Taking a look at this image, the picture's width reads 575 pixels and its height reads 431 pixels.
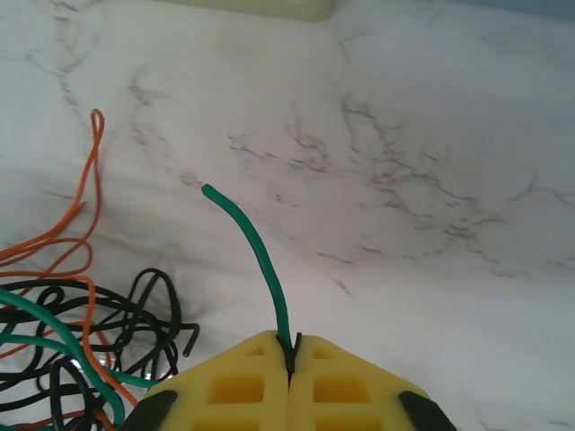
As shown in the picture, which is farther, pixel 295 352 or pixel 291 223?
pixel 291 223

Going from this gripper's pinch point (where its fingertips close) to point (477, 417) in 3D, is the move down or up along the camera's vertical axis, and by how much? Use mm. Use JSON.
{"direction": "down", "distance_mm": 56}

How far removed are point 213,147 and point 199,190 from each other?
0.070 feet

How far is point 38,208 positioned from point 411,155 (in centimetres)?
18.1

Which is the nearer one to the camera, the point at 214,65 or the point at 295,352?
the point at 295,352

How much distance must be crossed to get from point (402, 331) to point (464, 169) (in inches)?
3.14

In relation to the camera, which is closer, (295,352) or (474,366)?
(295,352)

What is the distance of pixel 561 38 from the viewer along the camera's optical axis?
0.522 feet

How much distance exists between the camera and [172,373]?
0.540ft

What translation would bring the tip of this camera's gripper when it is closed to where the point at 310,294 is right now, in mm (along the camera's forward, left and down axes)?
(72, -10, 0)

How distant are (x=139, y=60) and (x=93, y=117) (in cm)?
3.5

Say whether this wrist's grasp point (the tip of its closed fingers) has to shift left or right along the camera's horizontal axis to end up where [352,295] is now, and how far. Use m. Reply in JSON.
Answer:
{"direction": "right", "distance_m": 0.030}

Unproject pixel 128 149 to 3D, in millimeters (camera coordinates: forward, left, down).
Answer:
(170, 76, -33)

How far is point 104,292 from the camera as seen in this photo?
16.6 cm

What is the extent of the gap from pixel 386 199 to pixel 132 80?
0.134 m

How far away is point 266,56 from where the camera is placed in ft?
0.546

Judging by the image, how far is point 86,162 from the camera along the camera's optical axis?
17.1 cm

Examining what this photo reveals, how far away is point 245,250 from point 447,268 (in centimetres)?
9.3

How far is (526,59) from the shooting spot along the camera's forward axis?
0.160 meters

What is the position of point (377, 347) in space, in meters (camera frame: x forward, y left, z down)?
(0.163, -0.042, 0.060)

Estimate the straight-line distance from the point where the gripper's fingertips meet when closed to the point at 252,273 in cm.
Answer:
7.6

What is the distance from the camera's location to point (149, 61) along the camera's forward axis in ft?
0.556

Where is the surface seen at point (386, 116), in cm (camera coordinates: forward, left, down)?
(16.3, -4.6, -4.7)

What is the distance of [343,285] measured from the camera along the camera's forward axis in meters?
0.164

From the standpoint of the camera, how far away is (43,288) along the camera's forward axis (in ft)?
0.552
